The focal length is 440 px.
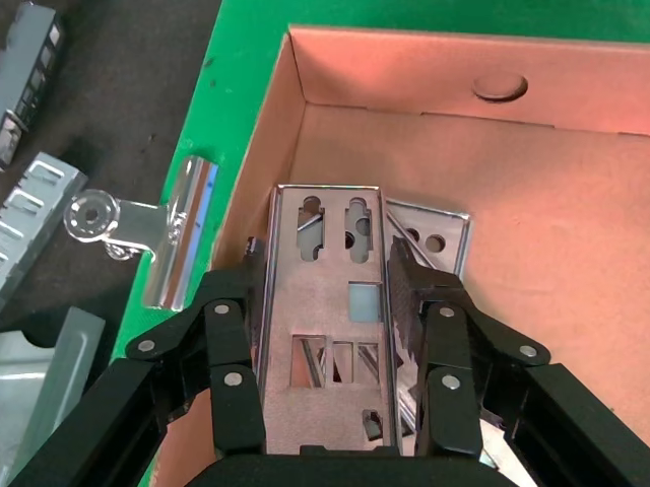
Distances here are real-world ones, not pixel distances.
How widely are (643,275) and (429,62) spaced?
0.432 ft

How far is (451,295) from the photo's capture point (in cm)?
13.1

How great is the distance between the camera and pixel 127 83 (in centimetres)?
33.5

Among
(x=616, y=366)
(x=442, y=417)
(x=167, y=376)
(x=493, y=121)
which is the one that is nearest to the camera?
(x=442, y=417)

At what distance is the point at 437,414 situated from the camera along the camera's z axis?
8.9cm

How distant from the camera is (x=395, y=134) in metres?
0.227

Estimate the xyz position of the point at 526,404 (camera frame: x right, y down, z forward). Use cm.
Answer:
(4.8, 3.8, 10.6)

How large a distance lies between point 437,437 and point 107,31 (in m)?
0.394

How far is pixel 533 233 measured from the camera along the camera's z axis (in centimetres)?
20.7

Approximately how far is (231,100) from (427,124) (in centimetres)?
10.8

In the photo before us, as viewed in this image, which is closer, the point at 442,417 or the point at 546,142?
the point at 442,417

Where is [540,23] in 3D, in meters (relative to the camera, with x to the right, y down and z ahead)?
(0.114, -0.116, 0.238)

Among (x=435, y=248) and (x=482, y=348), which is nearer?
(x=482, y=348)

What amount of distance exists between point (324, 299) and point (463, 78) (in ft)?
0.392

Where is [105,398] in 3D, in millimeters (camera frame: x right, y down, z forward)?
(-48, 34, 93)

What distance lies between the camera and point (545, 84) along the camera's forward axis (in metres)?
0.194

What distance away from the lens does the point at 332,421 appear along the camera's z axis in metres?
0.132

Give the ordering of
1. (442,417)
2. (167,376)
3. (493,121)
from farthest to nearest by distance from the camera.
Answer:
(493,121) → (167,376) → (442,417)

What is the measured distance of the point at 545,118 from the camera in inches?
8.53

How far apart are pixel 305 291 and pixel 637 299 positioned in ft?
0.480

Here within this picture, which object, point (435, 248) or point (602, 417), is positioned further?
point (435, 248)

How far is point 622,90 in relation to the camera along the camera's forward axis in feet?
0.623

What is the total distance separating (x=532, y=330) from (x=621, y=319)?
37 mm
